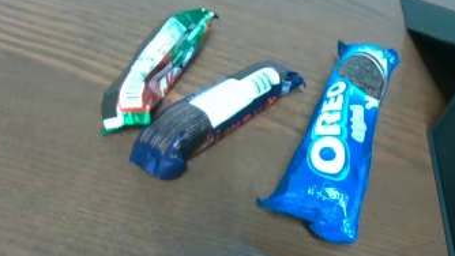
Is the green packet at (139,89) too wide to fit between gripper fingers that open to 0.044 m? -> No.
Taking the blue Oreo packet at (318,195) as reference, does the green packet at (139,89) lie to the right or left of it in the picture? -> Left.
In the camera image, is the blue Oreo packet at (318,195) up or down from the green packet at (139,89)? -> Down.
